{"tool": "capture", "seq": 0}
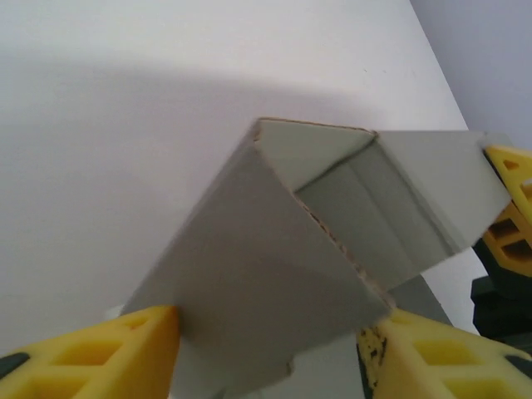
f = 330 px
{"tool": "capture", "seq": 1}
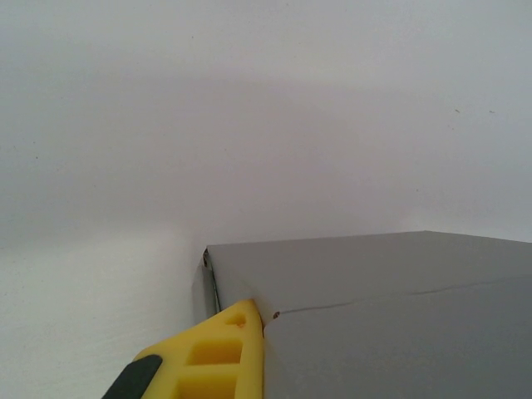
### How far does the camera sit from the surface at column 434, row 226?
27.5 cm.

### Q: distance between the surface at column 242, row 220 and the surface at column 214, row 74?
10.3 cm.

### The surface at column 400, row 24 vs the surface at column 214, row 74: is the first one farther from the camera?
Yes.

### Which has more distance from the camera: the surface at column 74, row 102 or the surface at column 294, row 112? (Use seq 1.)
The surface at column 294, row 112.

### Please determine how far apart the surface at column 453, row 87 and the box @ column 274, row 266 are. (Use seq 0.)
68.9 cm.

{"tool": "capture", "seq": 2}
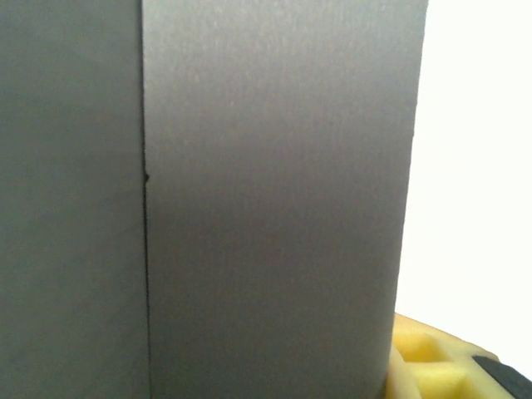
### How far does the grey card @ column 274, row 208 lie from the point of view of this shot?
4.6 cm.

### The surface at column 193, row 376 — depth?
5.0 cm.

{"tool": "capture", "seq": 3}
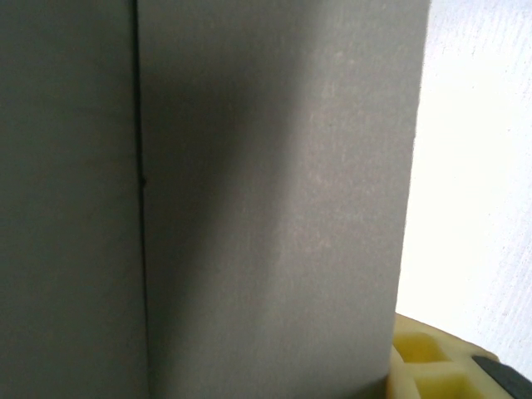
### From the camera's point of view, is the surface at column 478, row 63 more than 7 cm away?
Yes.

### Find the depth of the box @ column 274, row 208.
5.0 cm.

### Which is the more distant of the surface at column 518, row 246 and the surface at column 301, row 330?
The surface at column 518, row 246.

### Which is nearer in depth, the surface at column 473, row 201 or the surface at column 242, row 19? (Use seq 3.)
The surface at column 242, row 19.

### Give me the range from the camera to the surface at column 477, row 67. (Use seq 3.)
14.0 cm.

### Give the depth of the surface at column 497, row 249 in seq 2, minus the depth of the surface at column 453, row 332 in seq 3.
2.9 cm.

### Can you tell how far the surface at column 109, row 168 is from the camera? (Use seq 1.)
18.6 cm.

